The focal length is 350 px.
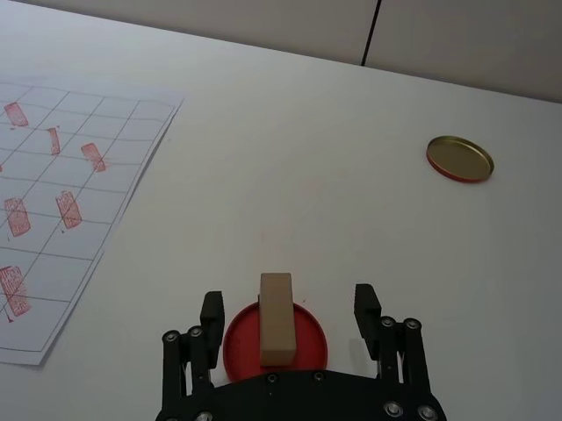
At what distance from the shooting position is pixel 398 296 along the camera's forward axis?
0.245m

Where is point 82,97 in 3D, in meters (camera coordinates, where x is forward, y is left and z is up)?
(0.358, 0.206, 0.118)

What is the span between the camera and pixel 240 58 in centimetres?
43.4

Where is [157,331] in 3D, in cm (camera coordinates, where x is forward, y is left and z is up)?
(21.7, 7.7, -7.6)

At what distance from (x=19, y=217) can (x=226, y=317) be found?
0.180 metres

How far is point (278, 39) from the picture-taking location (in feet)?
1.481

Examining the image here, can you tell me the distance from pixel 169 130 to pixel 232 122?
62 mm

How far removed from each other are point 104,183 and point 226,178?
10.3 centimetres

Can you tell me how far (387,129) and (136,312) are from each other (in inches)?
11.57

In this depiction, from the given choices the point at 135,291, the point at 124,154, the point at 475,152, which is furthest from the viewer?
the point at 475,152

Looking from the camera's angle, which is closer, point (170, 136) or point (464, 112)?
point (170, 136)

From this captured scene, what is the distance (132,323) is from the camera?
0.219 m

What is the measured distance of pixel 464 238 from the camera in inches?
11.16

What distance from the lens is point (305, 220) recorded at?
28.3cm

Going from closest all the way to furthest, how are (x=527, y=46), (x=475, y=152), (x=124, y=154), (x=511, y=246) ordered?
1. (x=511, y=246)
2. (x=124, y=154)
3. (x=475, y=152)
4. (x=527, y=46)

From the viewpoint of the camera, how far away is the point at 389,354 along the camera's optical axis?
140 millimetres

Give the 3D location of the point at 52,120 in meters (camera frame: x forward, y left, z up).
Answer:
(0.333, 0.222, 0.088)

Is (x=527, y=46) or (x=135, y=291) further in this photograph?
(x=527, y=46)

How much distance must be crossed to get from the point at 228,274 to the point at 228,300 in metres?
0.020

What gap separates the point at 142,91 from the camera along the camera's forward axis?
372mm

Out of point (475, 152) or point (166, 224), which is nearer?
point (166, 224)

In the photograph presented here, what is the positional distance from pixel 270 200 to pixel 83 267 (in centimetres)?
14.8

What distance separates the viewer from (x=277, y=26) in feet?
1.439
